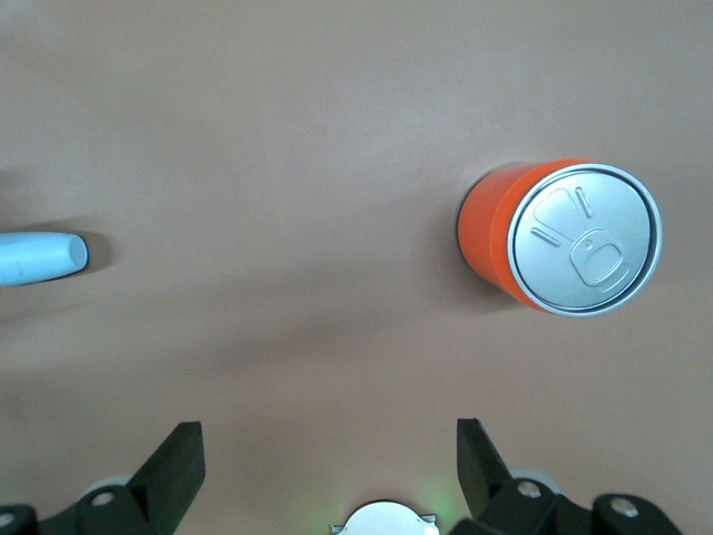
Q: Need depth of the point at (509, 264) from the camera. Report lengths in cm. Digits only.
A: 46.3
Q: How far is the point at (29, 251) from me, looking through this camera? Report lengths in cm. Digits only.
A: 60.2
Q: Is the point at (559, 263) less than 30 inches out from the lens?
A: Yes
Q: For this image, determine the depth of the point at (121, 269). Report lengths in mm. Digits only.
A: 671
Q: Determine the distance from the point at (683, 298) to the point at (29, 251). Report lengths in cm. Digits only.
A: 97.7
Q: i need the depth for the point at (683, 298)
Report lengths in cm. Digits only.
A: 66.8
